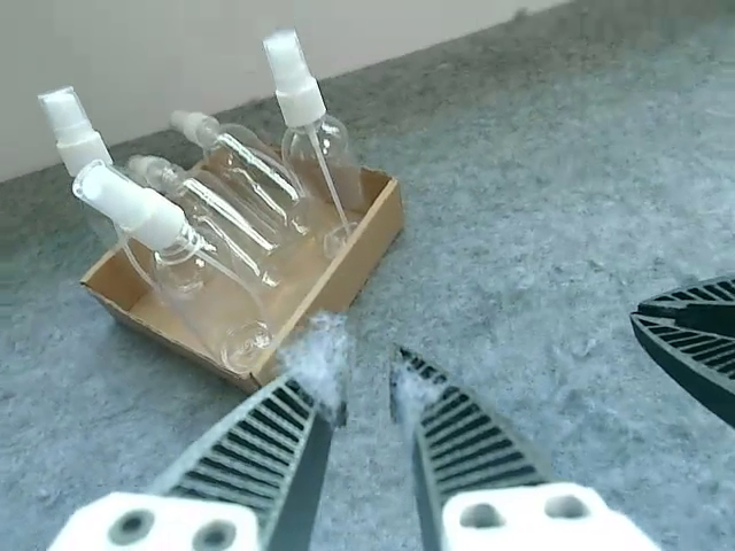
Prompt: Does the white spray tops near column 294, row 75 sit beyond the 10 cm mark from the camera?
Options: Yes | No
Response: Yes

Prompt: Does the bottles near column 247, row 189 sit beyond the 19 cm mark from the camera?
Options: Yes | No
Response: Yes

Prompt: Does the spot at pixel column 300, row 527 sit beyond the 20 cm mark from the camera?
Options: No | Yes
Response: No

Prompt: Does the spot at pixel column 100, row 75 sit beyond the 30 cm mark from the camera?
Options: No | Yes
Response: Yes

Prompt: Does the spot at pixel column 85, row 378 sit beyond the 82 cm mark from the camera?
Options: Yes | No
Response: No

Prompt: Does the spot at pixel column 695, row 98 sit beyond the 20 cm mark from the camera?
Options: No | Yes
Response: Yes

